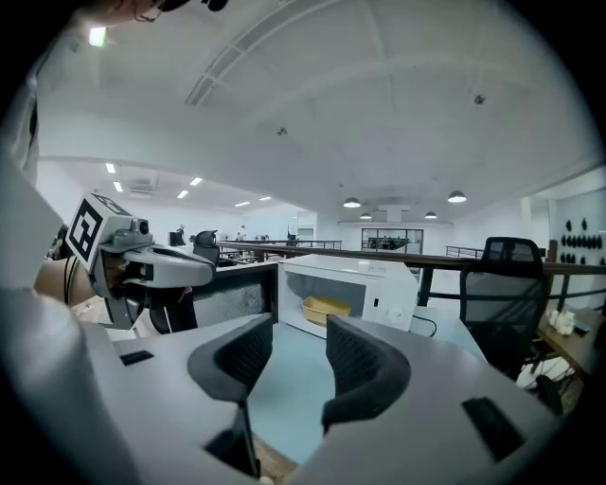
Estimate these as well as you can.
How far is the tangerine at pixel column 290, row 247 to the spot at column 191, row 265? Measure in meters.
There isn't a tangerine in this view.
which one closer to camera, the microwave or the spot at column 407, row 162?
the microwave
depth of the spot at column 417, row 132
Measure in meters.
~2.16 m
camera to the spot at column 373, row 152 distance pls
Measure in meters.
~3.16 m
